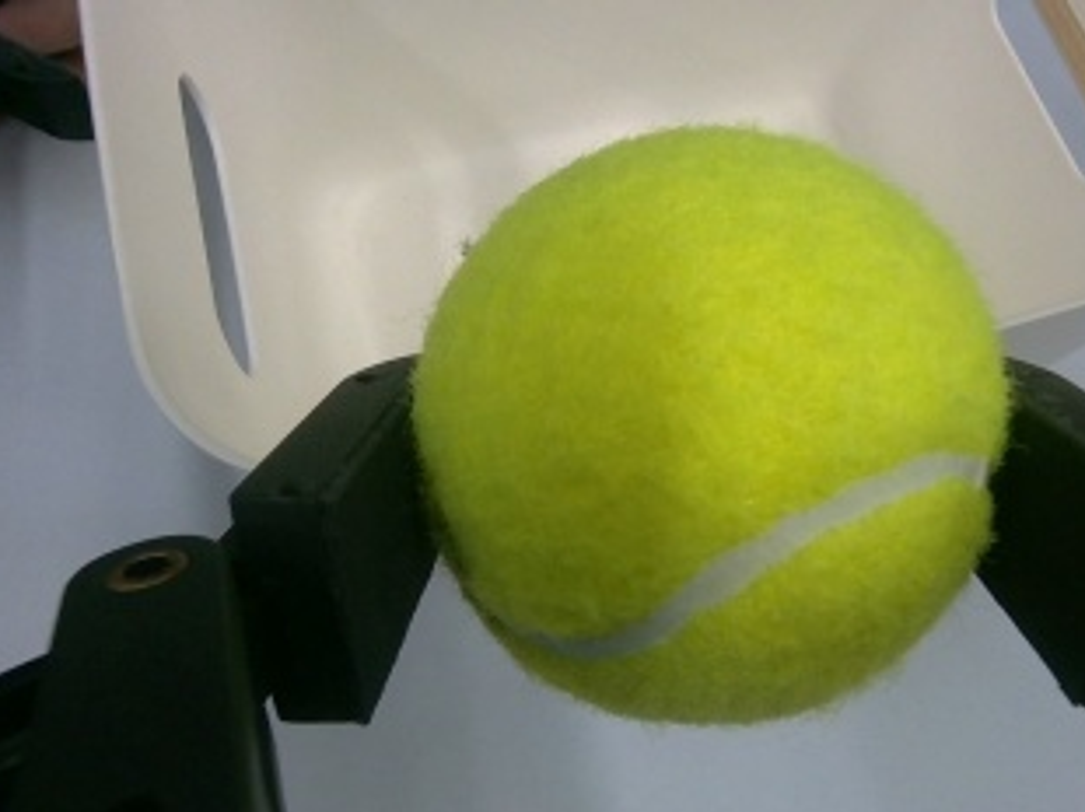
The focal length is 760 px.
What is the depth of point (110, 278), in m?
0.30
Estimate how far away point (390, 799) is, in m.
0.24
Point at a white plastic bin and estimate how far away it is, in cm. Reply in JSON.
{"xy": [600, 106], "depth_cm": 31.6}
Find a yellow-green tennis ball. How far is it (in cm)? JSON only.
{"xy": [705, 421], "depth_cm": 6.7}
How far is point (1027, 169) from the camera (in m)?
0.26
